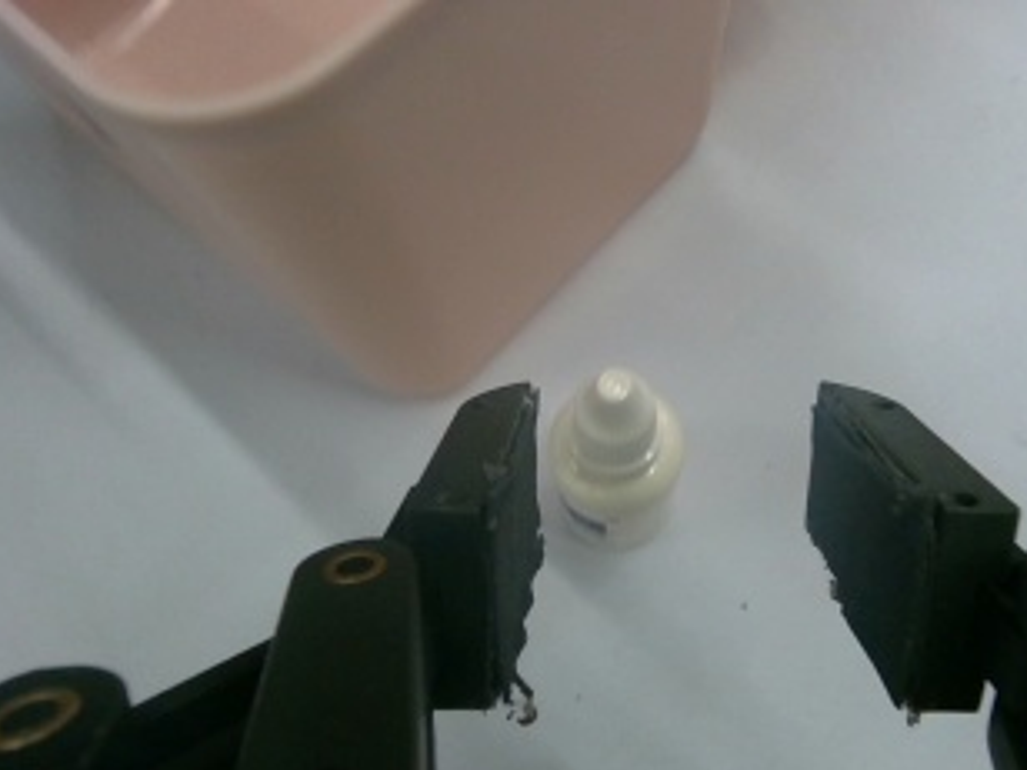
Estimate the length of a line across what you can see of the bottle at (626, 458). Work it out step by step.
Actual size ≈ 2.8 cm
Endpoints: (551, 458), (681, 458)
Apparent size = 681 - 551 = 130 px
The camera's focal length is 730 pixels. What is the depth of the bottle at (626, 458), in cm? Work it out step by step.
Depth = focal length × actual size / apparent size = 730 × 2.8 / 130 = 15.7 cm
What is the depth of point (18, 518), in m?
0.208
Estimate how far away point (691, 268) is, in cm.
23.4
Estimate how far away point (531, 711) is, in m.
0.186
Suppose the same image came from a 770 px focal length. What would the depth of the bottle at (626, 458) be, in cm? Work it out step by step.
Depth = focal length × actual size / apparent size = 770 × 2.8 / 130 = 16.6 cm
